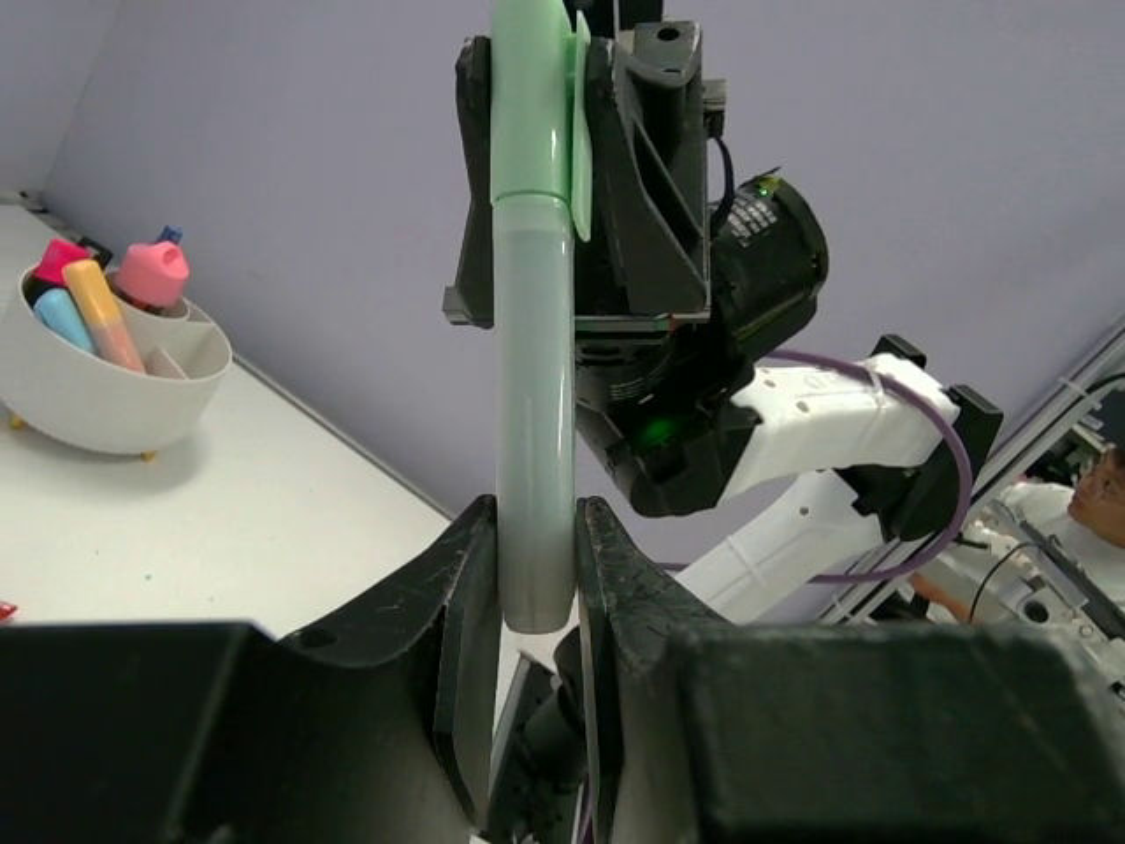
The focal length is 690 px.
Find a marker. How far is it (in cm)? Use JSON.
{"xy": [88, 285], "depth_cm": 47.2}
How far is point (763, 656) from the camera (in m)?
0.03
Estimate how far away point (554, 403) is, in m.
0.13
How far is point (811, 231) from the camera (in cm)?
28.3
